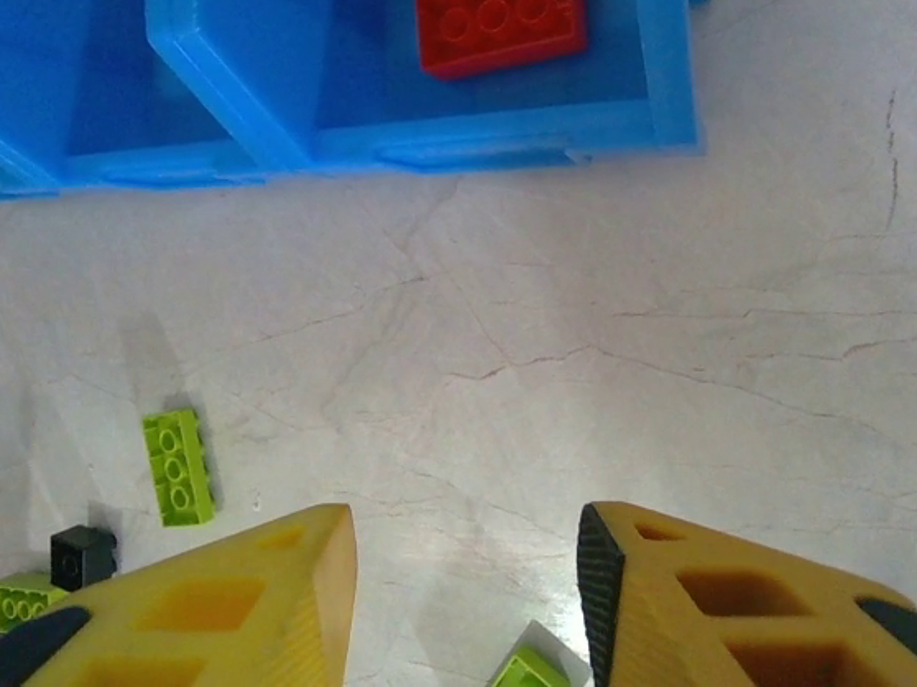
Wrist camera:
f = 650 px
The lime-green lego located at <178, 472> sits 321 mm from the gripper's fingertips.
Looking down the gripper's axis, the fingertips are behind the black cube located at <82, 551> by 203 mm.
In image space, the end effector points at the black cube located at <82, 551> after moving down.
In the camera picture, the jaws need to travel toward the red lego located at <510, 17> by going up.
Counting only the direction the gripper points, the red lego located at <510, 17> is ahead of the jaw tips by 197 mm.
With the gripper as reference, the black cube located at <82, 551> sits to the left.
